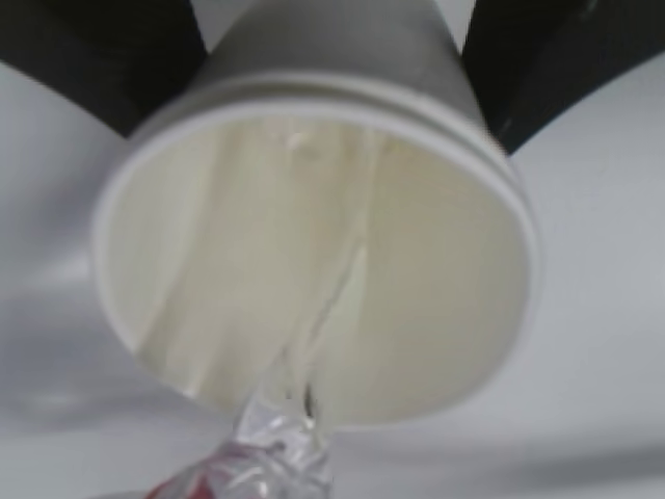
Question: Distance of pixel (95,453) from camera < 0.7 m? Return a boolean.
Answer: True

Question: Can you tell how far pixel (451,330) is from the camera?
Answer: 0.104 m

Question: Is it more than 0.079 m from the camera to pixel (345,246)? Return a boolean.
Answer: True

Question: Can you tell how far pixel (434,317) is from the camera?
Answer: 0.109 m

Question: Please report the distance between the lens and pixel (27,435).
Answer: 0.340 m

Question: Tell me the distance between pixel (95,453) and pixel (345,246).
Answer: 0.312 m

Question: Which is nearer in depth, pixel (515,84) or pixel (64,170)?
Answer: Pixel (515,84)

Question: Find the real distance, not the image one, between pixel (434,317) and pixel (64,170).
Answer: 0.161 m

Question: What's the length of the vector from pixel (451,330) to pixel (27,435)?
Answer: 0.341 m

